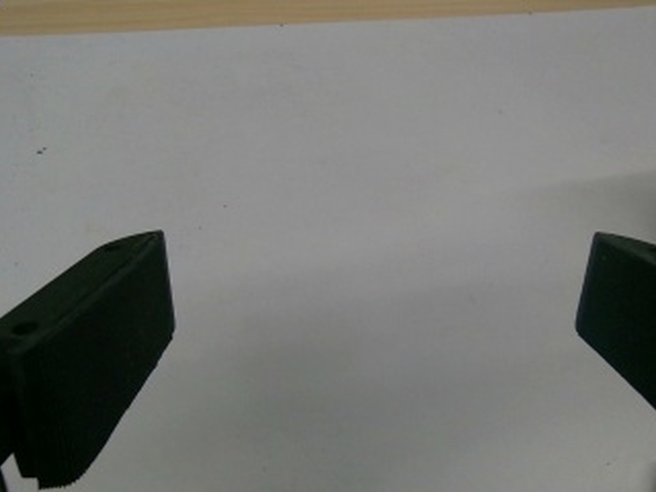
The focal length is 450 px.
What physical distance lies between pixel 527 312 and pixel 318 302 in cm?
9.6

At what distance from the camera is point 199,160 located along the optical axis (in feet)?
0.79

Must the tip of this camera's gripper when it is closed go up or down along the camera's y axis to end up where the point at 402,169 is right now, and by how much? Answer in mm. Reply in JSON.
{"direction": "up", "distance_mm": 45}

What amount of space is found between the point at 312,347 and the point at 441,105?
0.588ft

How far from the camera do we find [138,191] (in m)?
0.23

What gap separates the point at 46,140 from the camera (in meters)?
0.24

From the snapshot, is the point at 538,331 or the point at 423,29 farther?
the point at 423,29

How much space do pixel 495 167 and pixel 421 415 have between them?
14.9 centimetres

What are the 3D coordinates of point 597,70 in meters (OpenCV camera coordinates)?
(0.195, -0.127, 0.312)

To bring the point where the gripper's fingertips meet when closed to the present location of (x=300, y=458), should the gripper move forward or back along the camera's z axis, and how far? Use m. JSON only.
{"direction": "forward", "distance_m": 0.051}

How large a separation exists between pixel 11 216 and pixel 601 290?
241 millimetres

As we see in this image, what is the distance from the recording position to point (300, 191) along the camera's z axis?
9.20 inches

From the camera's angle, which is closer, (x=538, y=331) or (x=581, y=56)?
(x=538, y=331)

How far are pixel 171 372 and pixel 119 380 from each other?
0.352 feet

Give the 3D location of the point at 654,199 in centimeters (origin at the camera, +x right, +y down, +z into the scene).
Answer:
(18.7, -2.6, 24.5)

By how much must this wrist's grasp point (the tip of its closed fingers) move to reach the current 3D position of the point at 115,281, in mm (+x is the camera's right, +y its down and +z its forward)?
(-50, 4, -35)

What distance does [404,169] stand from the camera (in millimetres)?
247

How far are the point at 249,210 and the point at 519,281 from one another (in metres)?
0.14

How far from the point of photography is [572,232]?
22.8cm

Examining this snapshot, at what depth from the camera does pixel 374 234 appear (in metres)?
0.22

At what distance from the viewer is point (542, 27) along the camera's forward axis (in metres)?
0.34

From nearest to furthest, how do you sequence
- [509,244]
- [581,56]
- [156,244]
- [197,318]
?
1. [156,244]
2. [197,318]
3. [509,244]
4. [581,56]

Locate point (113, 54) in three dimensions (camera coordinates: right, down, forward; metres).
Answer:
(-0.136, -0.122, 0.288)

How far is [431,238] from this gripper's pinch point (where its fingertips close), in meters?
0.12

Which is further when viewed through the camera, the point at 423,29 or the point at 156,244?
the point at 423,29

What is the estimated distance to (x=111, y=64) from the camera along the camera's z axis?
282mm

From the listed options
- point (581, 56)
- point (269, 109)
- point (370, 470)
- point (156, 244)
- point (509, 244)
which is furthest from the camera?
point (581, 56)
